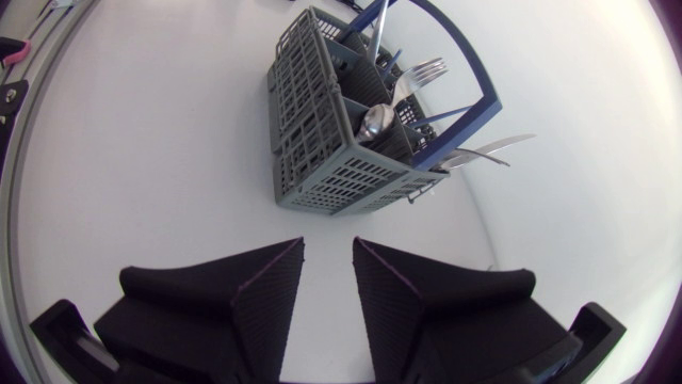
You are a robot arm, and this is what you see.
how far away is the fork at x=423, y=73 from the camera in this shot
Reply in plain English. 21.0 centimetres or so.
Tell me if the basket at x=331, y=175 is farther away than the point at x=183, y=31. no
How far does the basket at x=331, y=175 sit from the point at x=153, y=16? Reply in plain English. Looks like 36.3 centimetres.
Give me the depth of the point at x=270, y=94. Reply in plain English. 29.7 centimetres or so.
